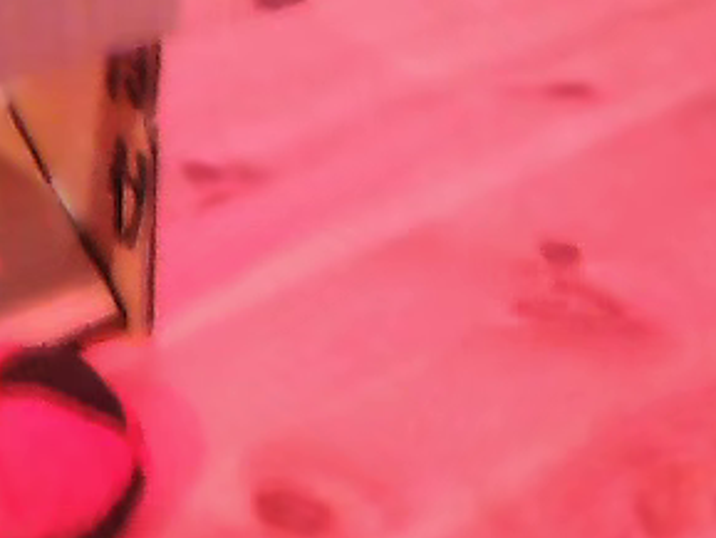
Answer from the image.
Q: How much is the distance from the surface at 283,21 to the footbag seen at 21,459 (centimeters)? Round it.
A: roughly 28 cm
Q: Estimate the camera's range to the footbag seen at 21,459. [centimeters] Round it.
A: roughly 24 cm
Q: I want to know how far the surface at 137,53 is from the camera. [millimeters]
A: roughly 271 mm
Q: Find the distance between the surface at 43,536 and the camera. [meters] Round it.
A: roughly 0.25 m
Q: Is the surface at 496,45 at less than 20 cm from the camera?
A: nope
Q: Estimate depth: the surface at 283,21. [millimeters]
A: roughly 476 mm
